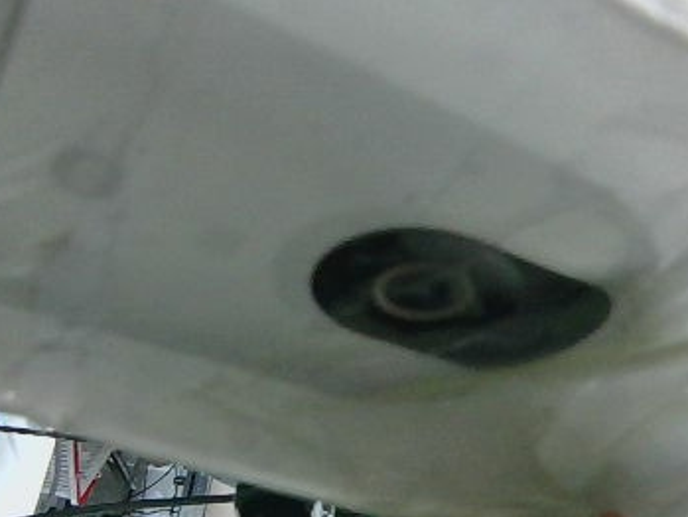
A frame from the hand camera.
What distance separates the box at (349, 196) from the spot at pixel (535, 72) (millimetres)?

21

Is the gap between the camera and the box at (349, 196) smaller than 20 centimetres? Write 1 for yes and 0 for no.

1

